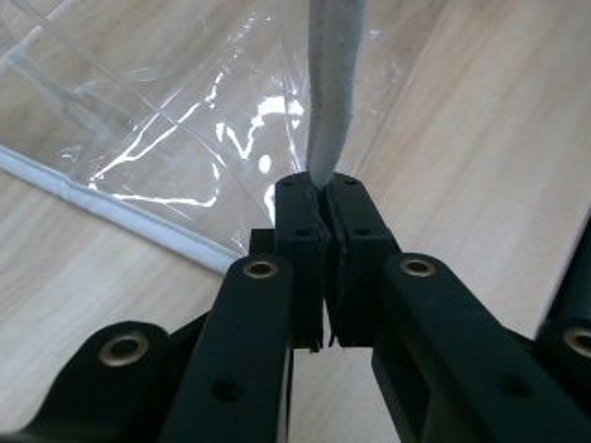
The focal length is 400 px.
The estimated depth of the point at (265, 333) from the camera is 2.4in.
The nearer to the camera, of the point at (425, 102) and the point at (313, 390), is the point at (313, 390).
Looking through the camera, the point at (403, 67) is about 8.4in away.
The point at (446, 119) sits 7.9in from the camera.
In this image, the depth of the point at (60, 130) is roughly 7.5in.
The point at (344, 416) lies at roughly 5.7in from the camera.
